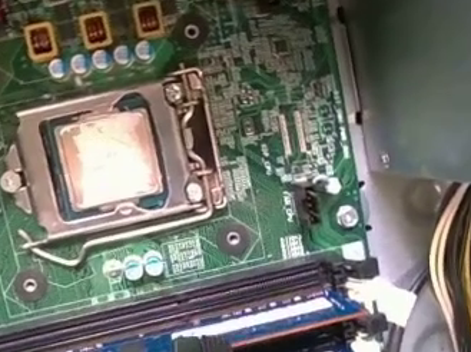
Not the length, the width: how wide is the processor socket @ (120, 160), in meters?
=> 0.051
